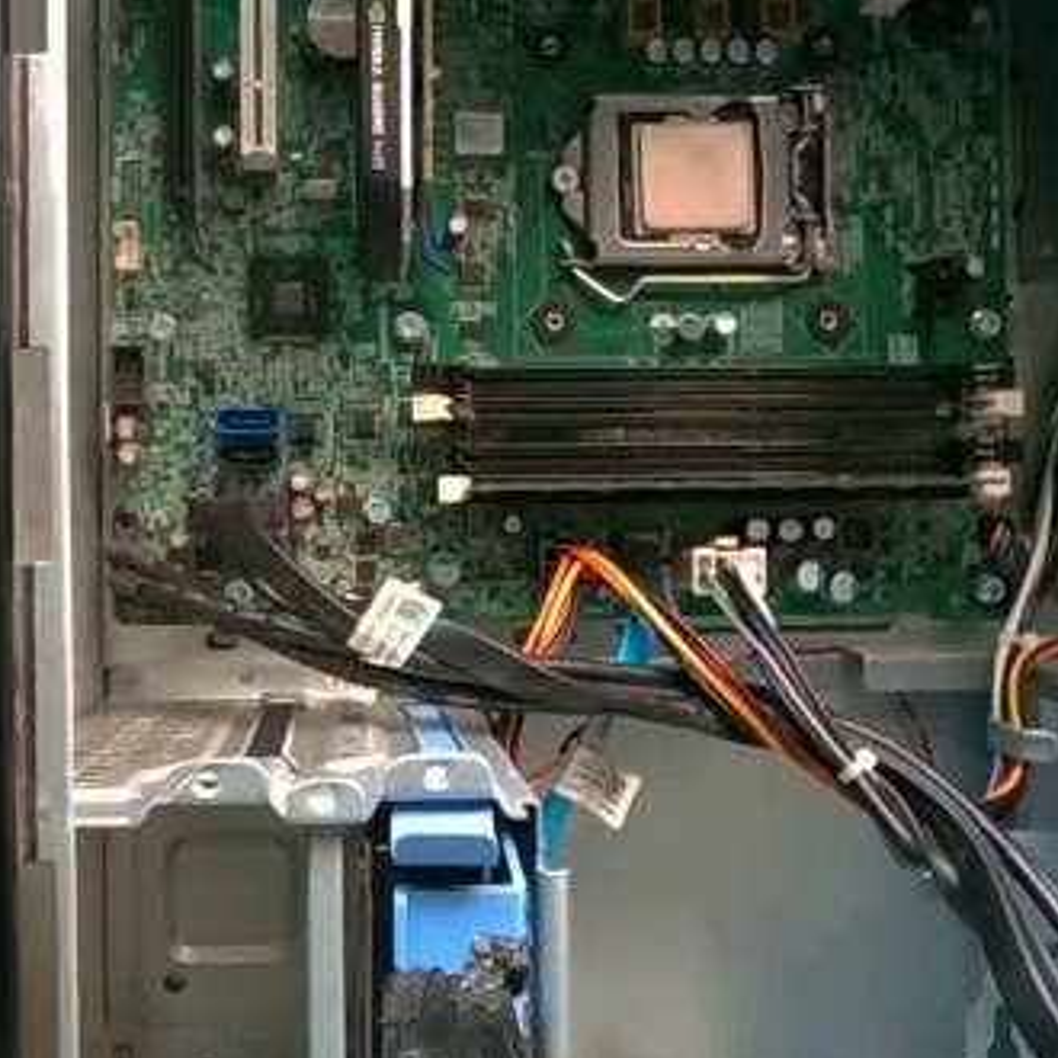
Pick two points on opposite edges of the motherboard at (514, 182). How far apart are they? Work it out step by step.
Real size ≈ 24.2 cm
Edges: (113, 182), (1005, 182)
Size in the image = 1005 - 113 = 892 px
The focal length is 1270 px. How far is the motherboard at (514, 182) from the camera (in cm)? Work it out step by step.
Distance = focal length × real size / size in the image = 1270 × 24.2 / 892 = 34.5 cm
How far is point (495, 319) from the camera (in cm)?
33.9
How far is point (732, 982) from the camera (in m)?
0.359
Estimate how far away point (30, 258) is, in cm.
18.7
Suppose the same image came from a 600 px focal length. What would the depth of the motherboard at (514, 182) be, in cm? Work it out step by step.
Distance = focal length × real size / size in the image = 600 × 24.2 / 892 = 16.3 cm
